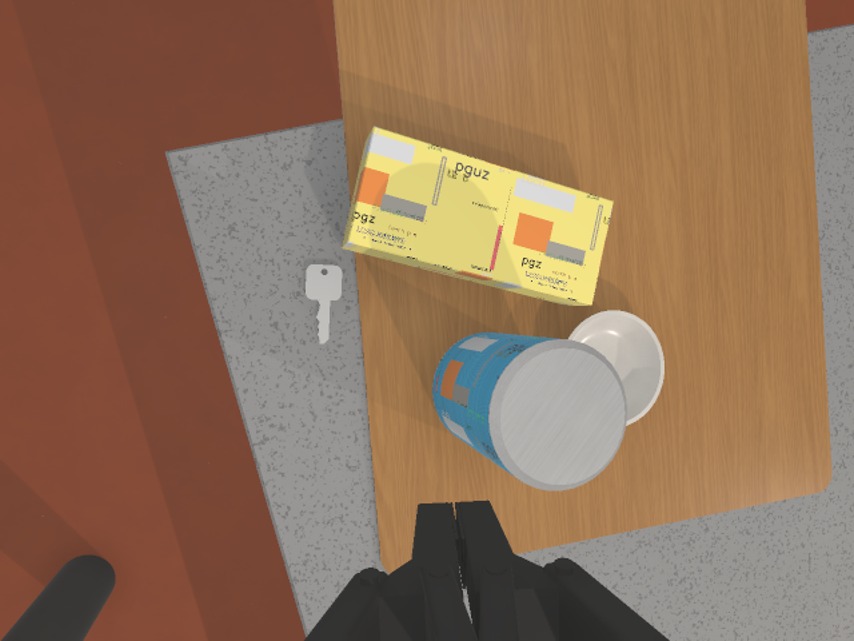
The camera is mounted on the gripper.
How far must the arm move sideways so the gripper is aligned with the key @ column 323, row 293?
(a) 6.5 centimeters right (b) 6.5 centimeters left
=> b
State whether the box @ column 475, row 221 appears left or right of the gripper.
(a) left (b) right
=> b
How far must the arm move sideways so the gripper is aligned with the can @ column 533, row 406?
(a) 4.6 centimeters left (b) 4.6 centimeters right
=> b
